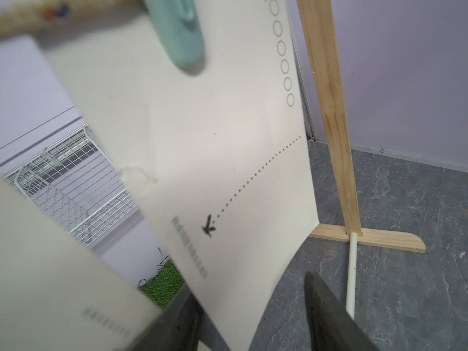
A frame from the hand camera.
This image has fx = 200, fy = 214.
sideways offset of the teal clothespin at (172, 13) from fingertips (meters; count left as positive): 0.022
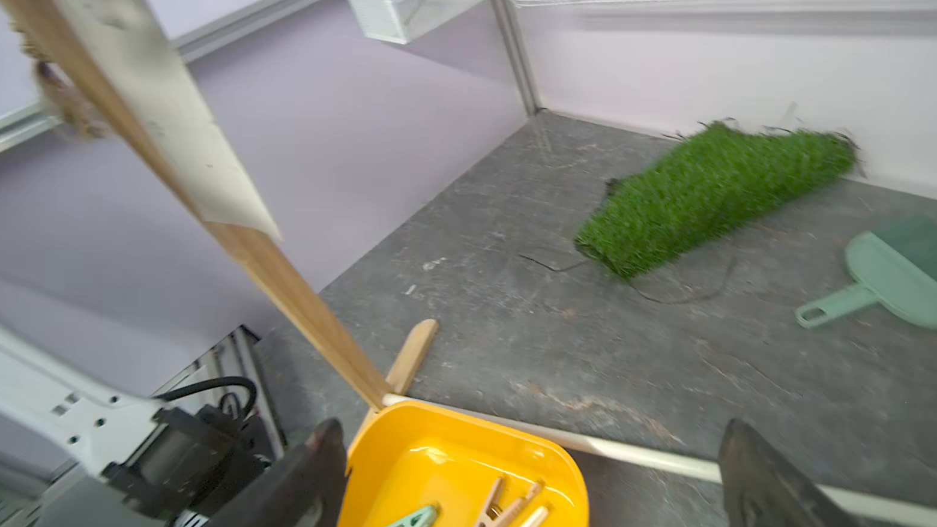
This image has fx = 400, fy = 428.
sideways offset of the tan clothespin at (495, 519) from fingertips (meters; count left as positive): 0.032
